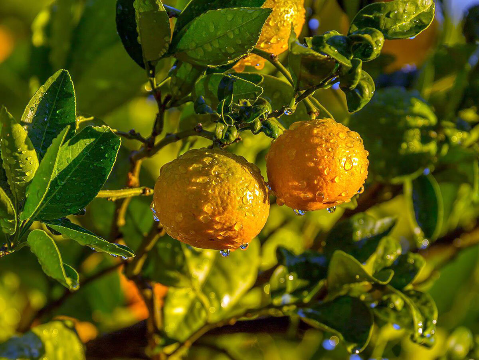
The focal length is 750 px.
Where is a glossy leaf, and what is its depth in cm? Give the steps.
Position in the image: (220, 36)
Edge pixels: (171, 52), (270, 11)
Span in pixels = √((270 − 171)² + (52 − 11)²) = 107 px
Actual span ≈ 5.0 cm
Depth = focal length × actual span ÷ span in pixels = 750 × 5.0 ÷ 107 = 35.0 cm
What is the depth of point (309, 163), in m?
0.351
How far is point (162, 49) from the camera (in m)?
0.368
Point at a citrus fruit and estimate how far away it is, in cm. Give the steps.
Position in the image: (211, 199)
Edge pixels: (155, 187), (268, 212)
Span in pixels = √((268 − 155)² + (212 − 187)²) = 116 px
Actual span ≈ 5.4 cm
Depth = focal length × actual span ÷ span in pixels = 750 × 5.4 ÷ 116 = 34.9 cm
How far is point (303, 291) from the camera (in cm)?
45.7
